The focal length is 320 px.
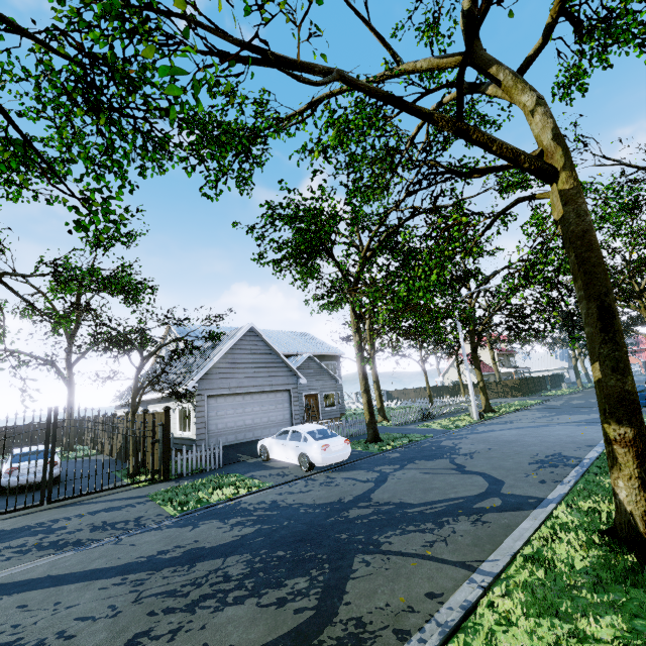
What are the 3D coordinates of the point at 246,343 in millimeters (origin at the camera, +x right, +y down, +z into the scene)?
(-4136, 1123, 17531)

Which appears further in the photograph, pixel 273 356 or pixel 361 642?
pixel 273 356

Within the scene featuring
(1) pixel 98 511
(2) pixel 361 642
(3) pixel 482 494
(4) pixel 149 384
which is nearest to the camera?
(2) pixel 361 642

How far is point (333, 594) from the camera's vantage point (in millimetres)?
4441

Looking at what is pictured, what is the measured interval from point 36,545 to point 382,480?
27.7 ft

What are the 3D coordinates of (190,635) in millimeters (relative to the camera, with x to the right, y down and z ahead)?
(-1605, 3778, 3906)

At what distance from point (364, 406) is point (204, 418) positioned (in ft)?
25.4

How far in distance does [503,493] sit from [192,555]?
22.7 ft

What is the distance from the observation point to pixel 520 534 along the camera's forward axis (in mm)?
5648

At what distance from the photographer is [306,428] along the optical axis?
12625 mm

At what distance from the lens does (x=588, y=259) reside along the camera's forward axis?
5301 mm

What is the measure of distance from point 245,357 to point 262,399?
8.06 feet

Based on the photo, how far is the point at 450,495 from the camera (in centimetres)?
788

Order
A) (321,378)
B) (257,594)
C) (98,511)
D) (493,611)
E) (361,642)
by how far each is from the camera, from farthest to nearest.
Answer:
(321,378) > (98,511) > (257,594) > (493,611) > (361,642)

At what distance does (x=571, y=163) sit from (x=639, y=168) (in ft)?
151

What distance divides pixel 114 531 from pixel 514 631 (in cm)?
828

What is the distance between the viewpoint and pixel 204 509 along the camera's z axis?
28.6 ft

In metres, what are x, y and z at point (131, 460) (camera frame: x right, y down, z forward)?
(-7.68, 5.53, 12.97)

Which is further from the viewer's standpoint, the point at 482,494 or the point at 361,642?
the point at 482,494

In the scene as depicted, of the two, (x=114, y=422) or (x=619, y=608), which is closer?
(x=619, y=608)

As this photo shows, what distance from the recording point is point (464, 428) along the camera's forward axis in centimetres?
1881

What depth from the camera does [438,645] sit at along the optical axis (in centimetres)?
338

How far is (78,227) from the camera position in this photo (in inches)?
197
